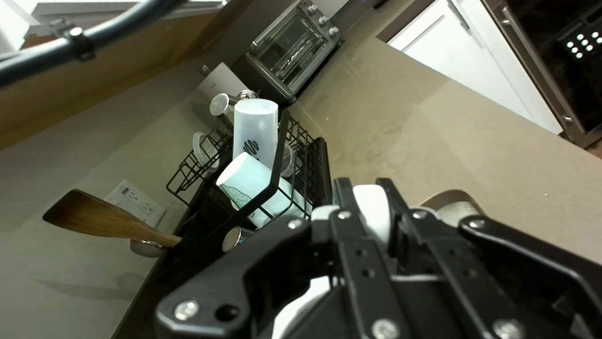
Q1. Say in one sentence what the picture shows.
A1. It shows a robot gripper over a kitchen counter, with a dish rack of cups and a small oven behind it.

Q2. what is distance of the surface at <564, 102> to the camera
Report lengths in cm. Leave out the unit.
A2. 125.6

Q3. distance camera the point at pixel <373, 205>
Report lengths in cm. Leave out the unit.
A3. 14.4

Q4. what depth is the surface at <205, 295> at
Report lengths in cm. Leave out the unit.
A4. 8.7

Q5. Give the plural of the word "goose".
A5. Geese

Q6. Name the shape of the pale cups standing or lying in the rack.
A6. Roughly cylindrical

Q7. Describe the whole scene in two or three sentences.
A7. A tilted view shows a kitchen counter with a black dish rack holding pale cups and other dishes, and a toaster oven further back. A wooden utensil sticks out on the left near a wall outlet. The dark jaws of a gripper fill the bottom of the picture, and there are white cabinet fronts at the upper right.

